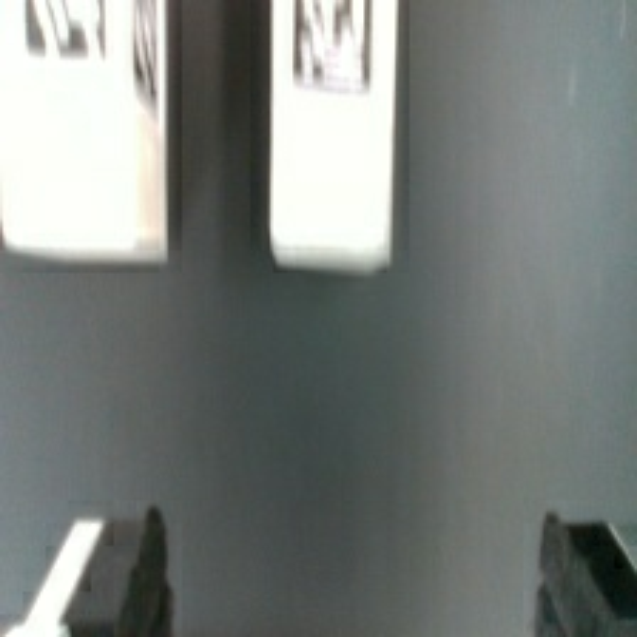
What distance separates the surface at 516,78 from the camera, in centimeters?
15.6
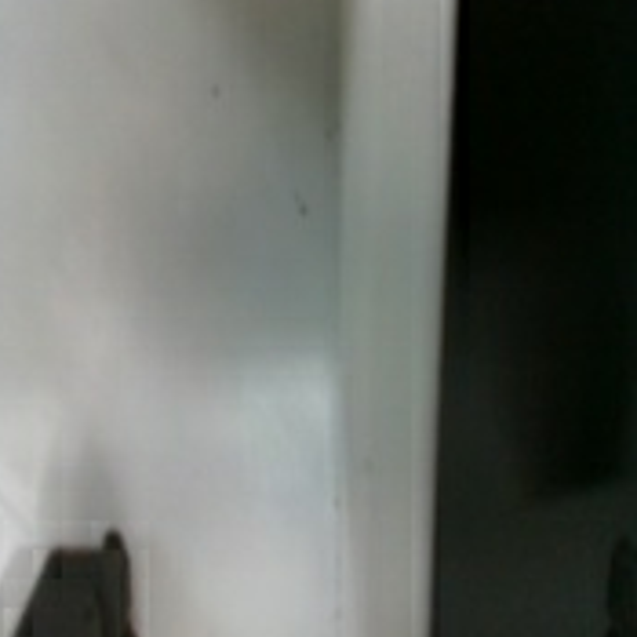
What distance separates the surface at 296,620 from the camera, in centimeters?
10.8
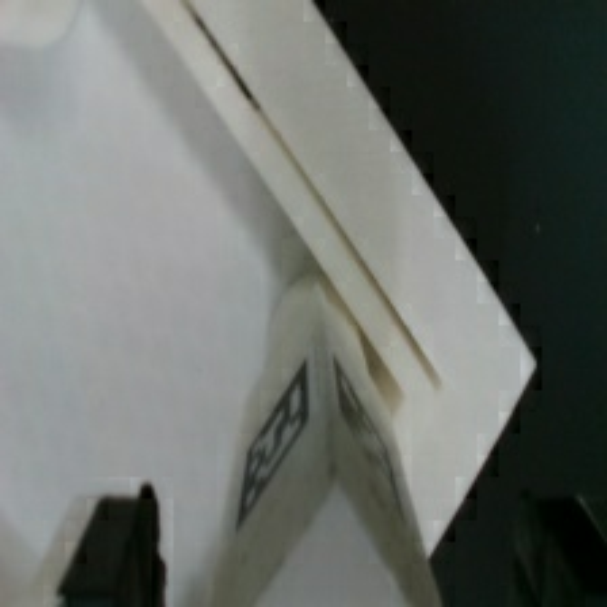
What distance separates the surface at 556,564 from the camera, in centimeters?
7.3
